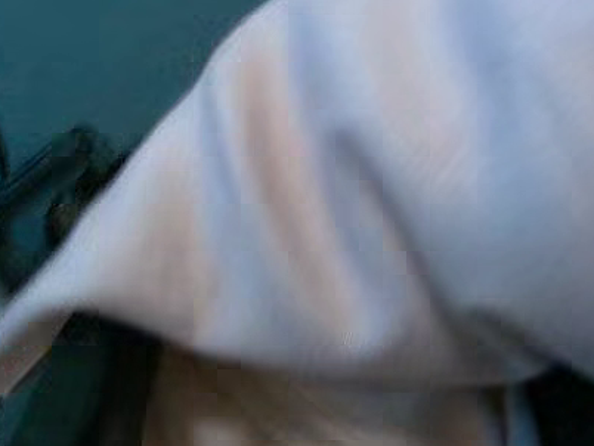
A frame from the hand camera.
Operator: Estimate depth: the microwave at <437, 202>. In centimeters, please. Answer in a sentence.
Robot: I can't tell, because I don't see any microwave.
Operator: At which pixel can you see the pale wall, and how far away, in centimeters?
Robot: There isn't a pale wall in this view.
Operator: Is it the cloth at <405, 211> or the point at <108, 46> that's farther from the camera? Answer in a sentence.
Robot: I think the point at <108, 46>.
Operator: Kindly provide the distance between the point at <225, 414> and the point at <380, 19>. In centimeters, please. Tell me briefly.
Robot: Roughly 6.4 centimetres.
